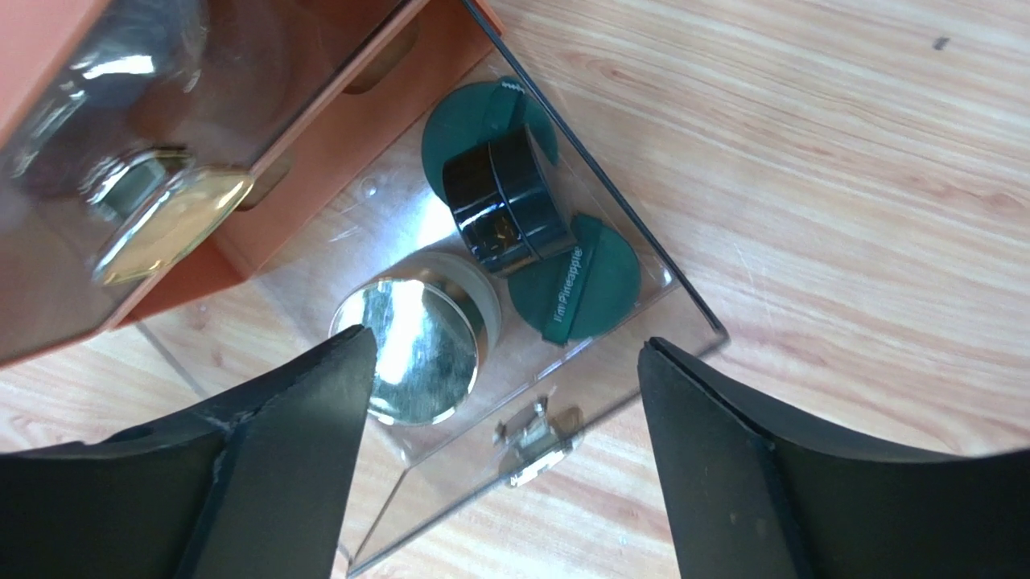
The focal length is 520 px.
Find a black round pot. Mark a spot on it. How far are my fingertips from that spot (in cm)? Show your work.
Where the fingertips would meet: at (505, 347), depth ≈ 14.9 cm
Black round pot: at (508, 199), depth ≈ 15.8 cm
Ahead = object depth − fingertip depth = 15.8 − 14.9 = 0.9 cm
Right of the fingertips ≈ 0.1 cm
Down from the fingertips ≈ -4.4 cm
Distance = √(ahead² + right² + down²) = √(0.9² + 0.1² + (-4.4)²) = 4.5 cm
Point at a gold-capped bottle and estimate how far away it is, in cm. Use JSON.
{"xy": [158, 217], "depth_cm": 10.7}
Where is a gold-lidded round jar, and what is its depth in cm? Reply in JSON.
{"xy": [418, 350], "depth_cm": 17.1}
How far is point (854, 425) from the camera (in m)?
0.21
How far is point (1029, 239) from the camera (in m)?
0.18
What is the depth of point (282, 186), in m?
0.23
